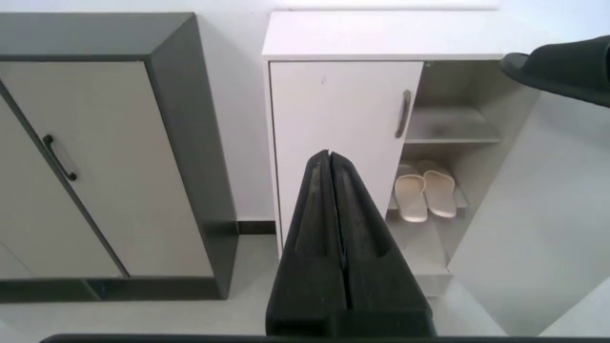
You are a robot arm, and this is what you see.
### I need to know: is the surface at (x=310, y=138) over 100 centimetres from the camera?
no

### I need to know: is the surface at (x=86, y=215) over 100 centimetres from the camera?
no

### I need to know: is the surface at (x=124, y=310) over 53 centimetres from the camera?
yes

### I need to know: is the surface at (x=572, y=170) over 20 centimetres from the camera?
yes

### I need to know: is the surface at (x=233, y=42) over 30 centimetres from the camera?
yes

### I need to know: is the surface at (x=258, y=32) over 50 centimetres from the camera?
yes

